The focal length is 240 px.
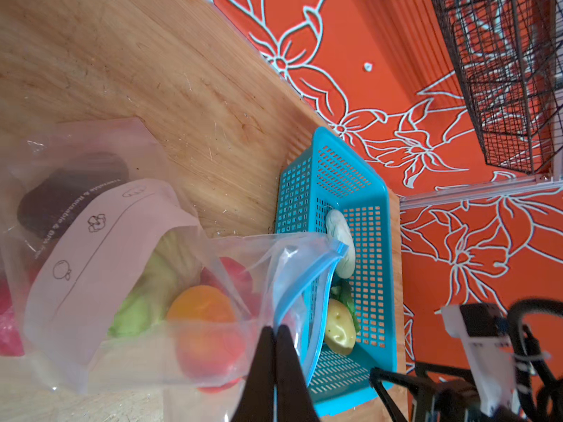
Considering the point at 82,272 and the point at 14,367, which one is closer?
the point at 82,272

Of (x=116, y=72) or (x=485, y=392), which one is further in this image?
(x=116, y=72)

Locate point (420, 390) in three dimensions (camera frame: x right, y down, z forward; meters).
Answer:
(0.137, 0.166, 0.246)

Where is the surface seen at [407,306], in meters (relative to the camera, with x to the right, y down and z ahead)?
(0.427, 0.301, 0.828)

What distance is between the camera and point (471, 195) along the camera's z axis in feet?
2.598

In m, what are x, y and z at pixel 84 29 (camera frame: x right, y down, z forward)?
(-0.215, -0.186, 0.245)

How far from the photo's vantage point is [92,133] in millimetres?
238

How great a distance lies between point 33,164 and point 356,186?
1.614 feet

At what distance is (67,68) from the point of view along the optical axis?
0.230m

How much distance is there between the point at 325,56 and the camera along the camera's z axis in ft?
1.522

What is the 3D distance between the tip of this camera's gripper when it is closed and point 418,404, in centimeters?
24.2

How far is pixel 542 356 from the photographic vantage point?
229mm

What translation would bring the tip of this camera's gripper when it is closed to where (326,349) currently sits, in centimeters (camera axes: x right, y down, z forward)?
(8.6, 18.8, 34.7)

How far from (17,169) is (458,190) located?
102.3cm

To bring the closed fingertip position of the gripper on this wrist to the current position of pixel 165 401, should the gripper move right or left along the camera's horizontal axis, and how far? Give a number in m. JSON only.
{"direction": "left", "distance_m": 0.120}

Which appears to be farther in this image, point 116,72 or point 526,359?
point 116,72

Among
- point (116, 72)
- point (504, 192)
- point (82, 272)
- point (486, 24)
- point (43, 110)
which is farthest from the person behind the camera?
point (504, 192)

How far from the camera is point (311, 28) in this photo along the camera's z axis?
420 mm

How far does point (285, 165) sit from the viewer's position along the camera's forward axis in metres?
0.454

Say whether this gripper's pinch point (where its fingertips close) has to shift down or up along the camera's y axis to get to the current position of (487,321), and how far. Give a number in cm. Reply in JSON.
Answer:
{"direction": "down", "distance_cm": 5.9}

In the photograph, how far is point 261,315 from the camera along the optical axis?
9.6 cm

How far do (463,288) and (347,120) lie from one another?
595 millimetres

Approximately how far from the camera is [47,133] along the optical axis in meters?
0.214

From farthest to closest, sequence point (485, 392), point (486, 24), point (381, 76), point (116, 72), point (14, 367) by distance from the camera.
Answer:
point (381, 76)
point (486, 24)
point (116, 72)
point (485, 392)
point (14, 367)

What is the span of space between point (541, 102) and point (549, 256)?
1.314 ft

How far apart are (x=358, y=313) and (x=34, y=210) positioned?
49.6 centimetres

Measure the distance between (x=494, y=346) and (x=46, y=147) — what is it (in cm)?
47.1
